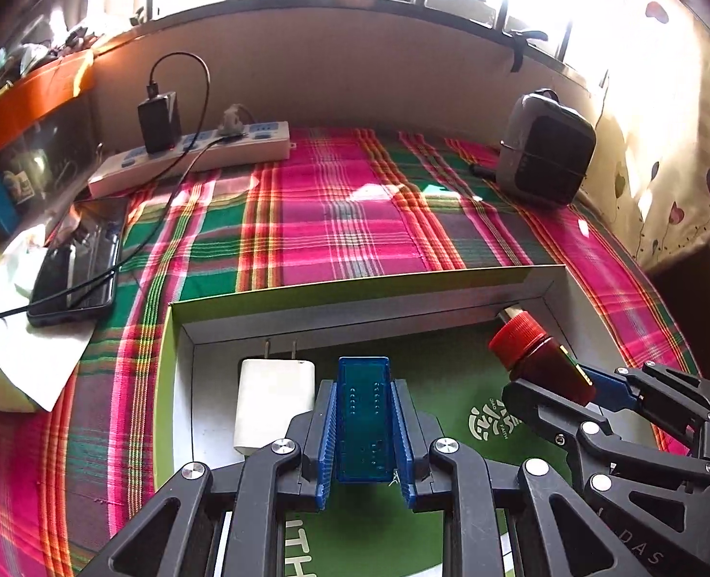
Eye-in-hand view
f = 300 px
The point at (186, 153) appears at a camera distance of 25.7 centimetres.
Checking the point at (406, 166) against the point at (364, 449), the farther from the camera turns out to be the point at (406, 166).
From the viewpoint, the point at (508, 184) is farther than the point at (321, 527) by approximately 20.6 centimetres.
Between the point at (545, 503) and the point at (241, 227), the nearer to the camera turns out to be the point at (545, 503).
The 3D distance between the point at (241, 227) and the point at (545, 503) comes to 23.1 centimetres.
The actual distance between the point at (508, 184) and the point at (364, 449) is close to 32.0 centimetres.
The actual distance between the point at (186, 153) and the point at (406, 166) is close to 24.4 centimetres.
